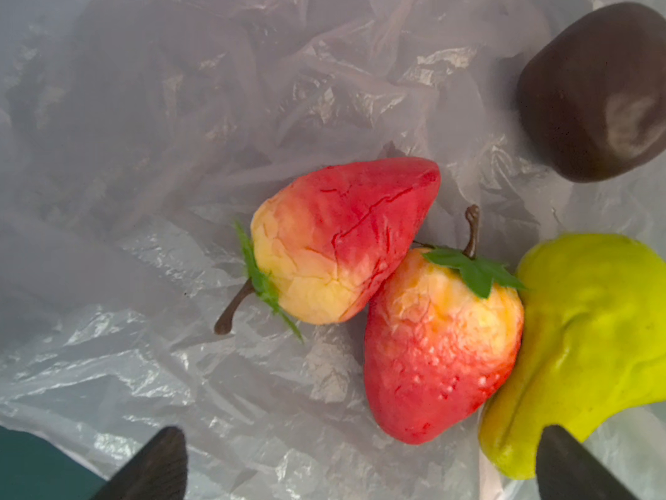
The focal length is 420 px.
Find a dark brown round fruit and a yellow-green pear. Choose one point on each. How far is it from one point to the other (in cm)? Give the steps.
Dark brown round fruit: at (607, 91), depth ≈ 15.2 cm
Yellow-green pear: at (601, 333), depth ≈ 14.7 cm
Gap in the image plane ≈ 8.1 cm
Depth gap = 15.2 - 14.7 = 0.5 cm
Straight-line distance = sqrt(gap in the image plane^2 + depth gap^2) = sqrt(8.1^2 + 0.5^2) = 8.1 cm
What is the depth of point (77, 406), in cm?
15.6
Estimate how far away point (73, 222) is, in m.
0.15
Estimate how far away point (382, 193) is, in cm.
14.1
